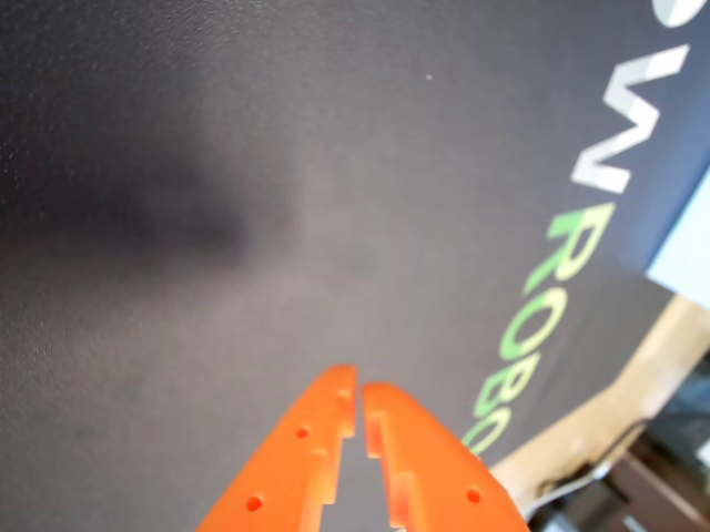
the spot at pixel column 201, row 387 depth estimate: 20.3 centimetres
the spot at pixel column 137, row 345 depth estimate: 17.0 centimetres
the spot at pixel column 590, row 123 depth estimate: 27.9 centimetres
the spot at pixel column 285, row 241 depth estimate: 18.6 centimetres
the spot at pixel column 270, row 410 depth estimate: 24.6 centimetres
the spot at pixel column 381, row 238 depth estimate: 22.1 centimetres
